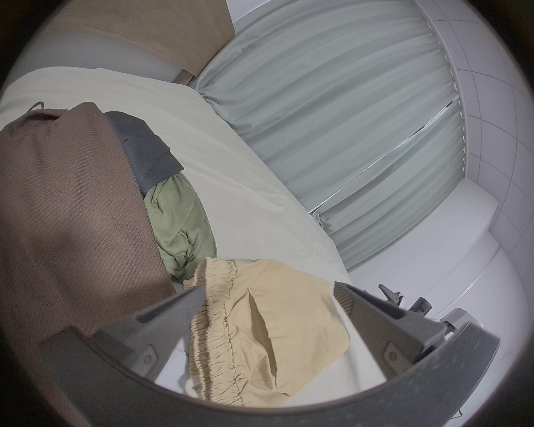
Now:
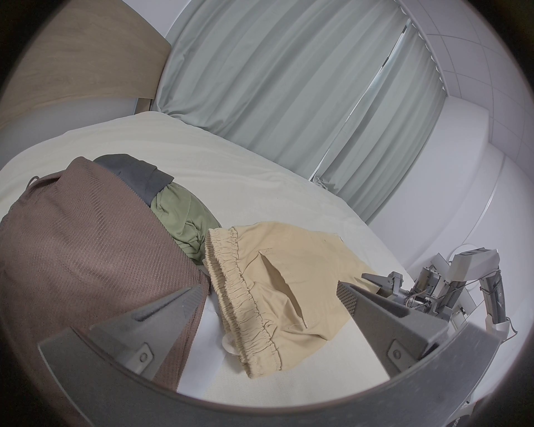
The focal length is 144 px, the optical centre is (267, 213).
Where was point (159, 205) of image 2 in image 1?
[155, 198]
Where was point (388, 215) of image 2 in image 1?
[371, 271]
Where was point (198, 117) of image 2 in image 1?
[230, 112]
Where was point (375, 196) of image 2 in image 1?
[364, 249]
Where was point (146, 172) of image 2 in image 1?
[156, 152]
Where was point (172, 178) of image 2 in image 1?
[181, 168]
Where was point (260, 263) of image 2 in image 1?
[246, 304]
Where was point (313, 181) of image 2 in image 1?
[312, 215]
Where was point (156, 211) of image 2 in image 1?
[149, 205]
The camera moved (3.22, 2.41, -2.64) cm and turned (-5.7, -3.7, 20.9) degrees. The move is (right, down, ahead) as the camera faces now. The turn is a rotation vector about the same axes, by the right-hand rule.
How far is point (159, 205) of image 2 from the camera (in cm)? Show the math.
Same point in image 1: (155, 198)
Lens distortion: too large to triangulate
Depth by eye: about 16.3 cm
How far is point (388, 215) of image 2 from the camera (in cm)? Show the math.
Same point in image 1: (371, 271)
Lens distortion: too large to triangulate
Depth by eye: about 166.1 cm
